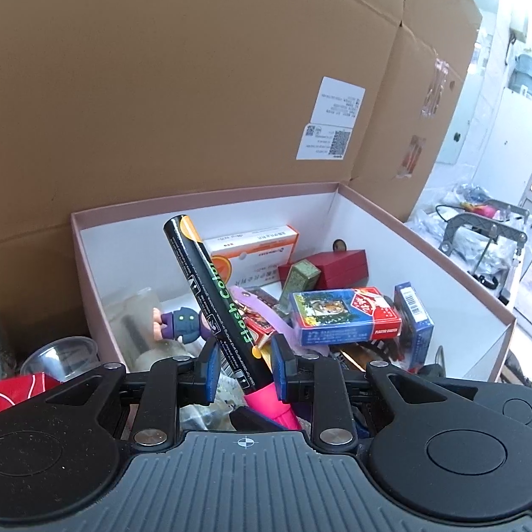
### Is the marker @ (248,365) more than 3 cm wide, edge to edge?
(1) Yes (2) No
2

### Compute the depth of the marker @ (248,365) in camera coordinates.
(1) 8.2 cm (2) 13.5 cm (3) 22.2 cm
2

